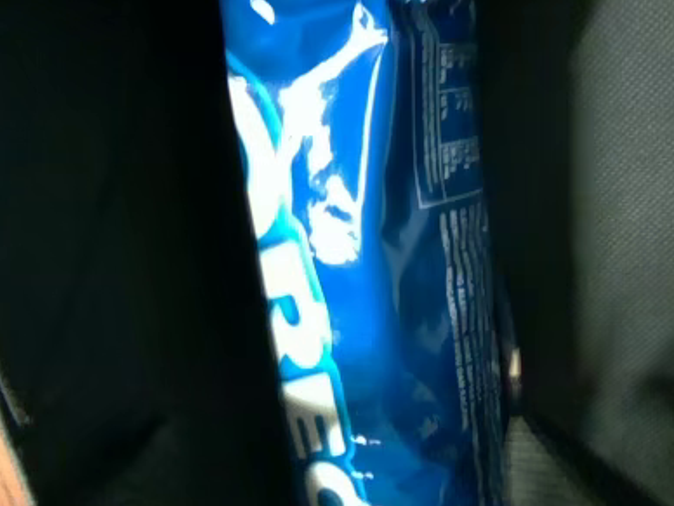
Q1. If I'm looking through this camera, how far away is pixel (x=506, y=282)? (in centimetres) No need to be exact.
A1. I'd say 12 cm.

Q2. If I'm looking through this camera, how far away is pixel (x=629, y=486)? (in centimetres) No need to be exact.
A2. I'd say 7 cm.

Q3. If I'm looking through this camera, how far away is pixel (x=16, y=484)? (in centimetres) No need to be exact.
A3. I'd say 23 cm.

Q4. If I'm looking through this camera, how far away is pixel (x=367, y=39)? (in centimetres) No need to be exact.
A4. I'd say 7 cm.

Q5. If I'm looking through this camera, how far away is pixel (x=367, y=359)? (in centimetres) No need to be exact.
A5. I'd say 8 cm.

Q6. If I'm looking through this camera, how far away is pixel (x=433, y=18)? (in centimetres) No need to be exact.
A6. I'd say 8 cm.

